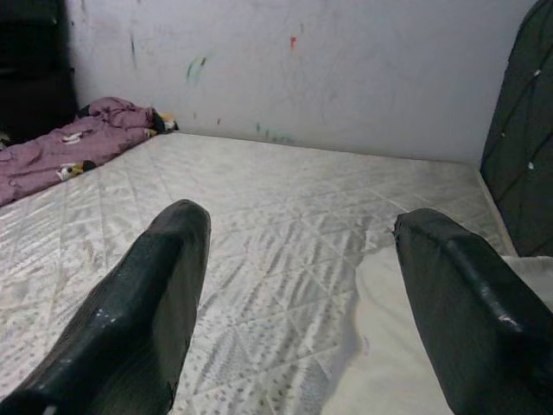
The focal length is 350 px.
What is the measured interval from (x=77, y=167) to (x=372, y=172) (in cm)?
101.4

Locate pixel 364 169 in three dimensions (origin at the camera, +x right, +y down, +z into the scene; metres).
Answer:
(0.310, -0.119, 1.231)

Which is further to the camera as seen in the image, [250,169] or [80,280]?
[250,169]

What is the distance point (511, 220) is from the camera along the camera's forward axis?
845 millimetres

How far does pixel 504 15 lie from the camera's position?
1044 millimetres

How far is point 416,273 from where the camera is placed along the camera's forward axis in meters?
0.09

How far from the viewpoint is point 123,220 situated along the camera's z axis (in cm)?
93.8

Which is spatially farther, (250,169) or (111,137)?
(111,137)

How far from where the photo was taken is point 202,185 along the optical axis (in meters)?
1.12

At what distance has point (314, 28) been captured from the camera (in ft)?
4.14

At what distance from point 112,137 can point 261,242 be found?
96.3 centimetres

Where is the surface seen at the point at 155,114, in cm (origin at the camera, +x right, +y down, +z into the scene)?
(-53.2, -39.7, 157.3)

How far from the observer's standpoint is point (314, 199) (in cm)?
103.5

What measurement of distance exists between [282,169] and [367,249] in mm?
515

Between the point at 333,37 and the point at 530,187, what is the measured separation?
81.3 cm

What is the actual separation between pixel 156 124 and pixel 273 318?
1224 millimetres

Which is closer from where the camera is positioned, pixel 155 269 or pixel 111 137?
pixel 155 269

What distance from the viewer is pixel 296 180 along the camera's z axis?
115.5cm

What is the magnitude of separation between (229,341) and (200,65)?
1.23 metres

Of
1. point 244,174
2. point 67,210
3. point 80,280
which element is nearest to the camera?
point 80,280

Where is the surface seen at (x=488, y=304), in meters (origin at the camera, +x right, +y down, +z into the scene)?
(0.037, 0.018, 0.062)

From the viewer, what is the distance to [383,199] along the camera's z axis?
3.383ft

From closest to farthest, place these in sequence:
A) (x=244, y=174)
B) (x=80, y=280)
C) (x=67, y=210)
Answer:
(x=80, y=280) < (x=67, y=210) < (x=244, y=174)
